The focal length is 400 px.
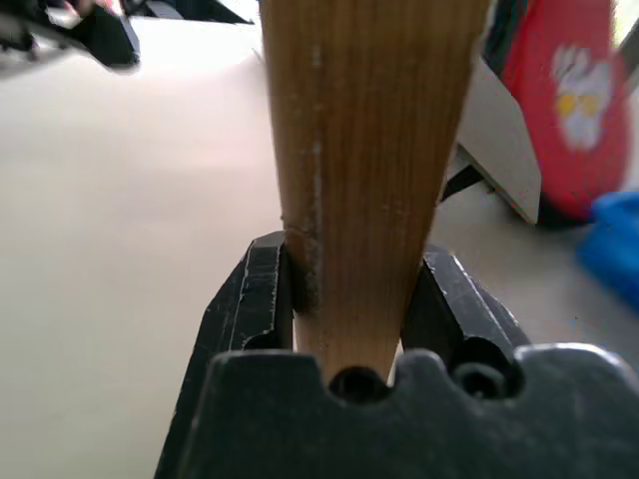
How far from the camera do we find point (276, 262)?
0.081 metres

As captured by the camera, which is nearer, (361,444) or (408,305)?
(361,444)

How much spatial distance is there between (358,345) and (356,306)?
1.9 centimetres

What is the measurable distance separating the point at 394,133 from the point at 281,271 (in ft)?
0.111

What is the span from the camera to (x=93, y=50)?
21.2 cm

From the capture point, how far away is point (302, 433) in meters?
0.049

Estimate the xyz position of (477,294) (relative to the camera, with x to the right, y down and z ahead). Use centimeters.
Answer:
(3.0, 1.0, 7.1)

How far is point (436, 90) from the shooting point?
0.207 ft

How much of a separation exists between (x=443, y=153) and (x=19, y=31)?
0.831 ft

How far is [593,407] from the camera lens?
0.052 m

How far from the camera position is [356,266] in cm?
7.5

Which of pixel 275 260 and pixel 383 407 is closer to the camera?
pixel 383 407

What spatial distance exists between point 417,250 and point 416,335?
0.067 feet

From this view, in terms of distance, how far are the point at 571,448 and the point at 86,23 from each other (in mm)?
271

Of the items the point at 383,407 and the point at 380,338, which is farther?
the point at 380,338

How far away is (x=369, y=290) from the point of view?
0.265 ft

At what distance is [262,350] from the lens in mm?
63

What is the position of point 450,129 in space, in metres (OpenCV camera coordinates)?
(0.023, -0.019, 0.067)

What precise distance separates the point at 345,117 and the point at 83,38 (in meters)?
0.223

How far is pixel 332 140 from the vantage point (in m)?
0.067

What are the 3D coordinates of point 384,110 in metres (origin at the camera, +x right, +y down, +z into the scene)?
(0.012, -0.021, 0.064)
